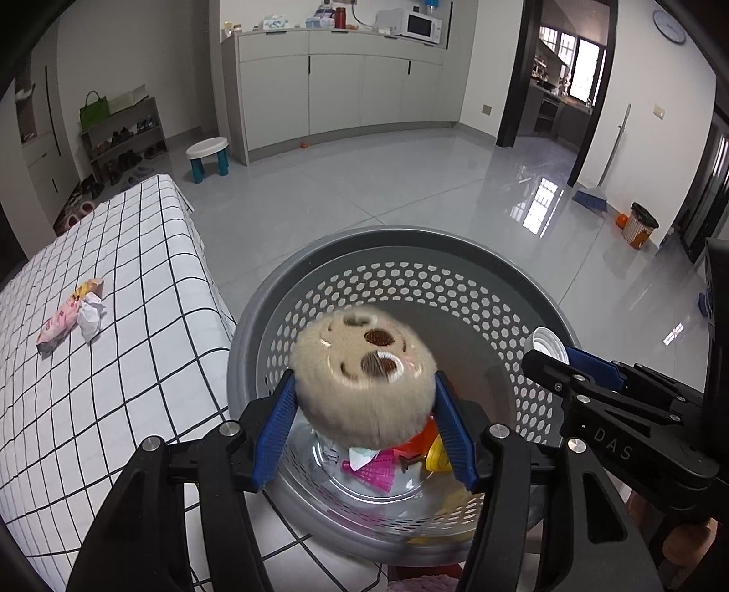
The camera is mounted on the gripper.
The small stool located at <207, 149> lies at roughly 114.6 cm from the camera.
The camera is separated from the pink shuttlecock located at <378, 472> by 31.7 cm.
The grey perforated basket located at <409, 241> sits 25.3 cm from the camera.
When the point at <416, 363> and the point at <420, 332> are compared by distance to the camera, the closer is the point at <416, 363>.
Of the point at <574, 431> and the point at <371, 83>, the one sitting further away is the point at <371, 83>.
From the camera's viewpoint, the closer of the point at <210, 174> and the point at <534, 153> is the point at <210, 174>.
